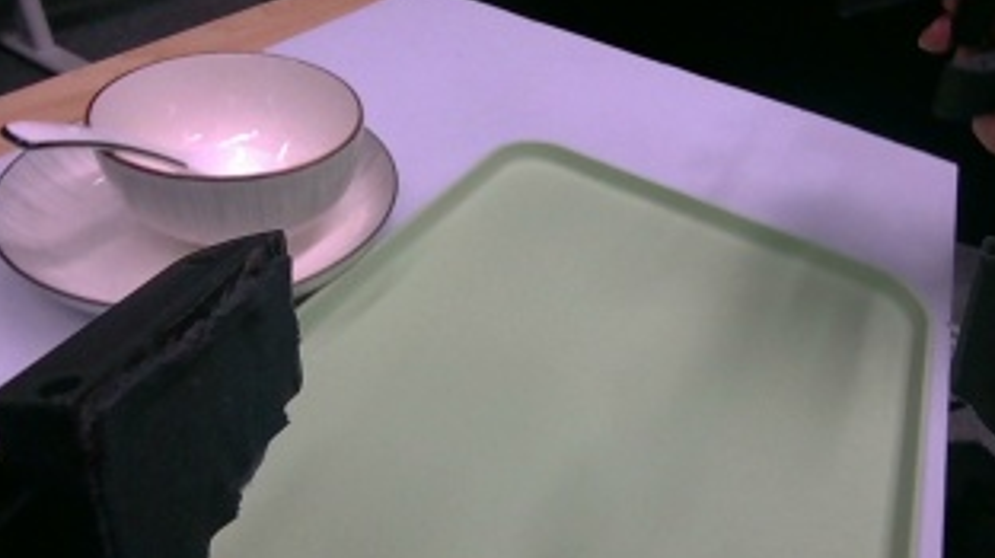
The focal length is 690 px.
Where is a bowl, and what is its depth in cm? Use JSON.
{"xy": [253, 113], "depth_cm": 35.6}
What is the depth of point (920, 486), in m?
0.28
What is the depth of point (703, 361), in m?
0.33
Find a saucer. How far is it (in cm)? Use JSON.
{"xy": [71, 240], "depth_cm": 31.9}
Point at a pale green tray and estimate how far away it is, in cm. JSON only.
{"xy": [601, 435], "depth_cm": 28.8}
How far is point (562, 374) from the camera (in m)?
0.31
